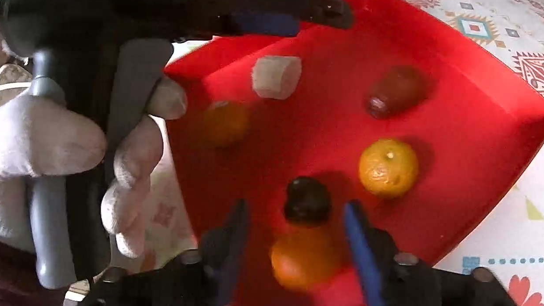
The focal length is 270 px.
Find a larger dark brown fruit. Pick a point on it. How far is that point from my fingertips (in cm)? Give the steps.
Where the fingertips would meet: at (297, 210), depth ≈ 12.9 cm
Larger dark brown fruit: at (398, 89), depth ≈ 16.8 cm
Forward = object depth − fingertip depth = 16.8 − 12.9 = 3.9 cm
Right of the fingertips ≈ 6.8 cm
Down from the fingertips ≈ -6.8 cm
Distance = √(forward² + right² + down²) = √(3.9² + 6.8² + (-6.8)²) = 10.4 cm
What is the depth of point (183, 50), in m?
0.294
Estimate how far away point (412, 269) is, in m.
0.072
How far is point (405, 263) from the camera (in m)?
0.075
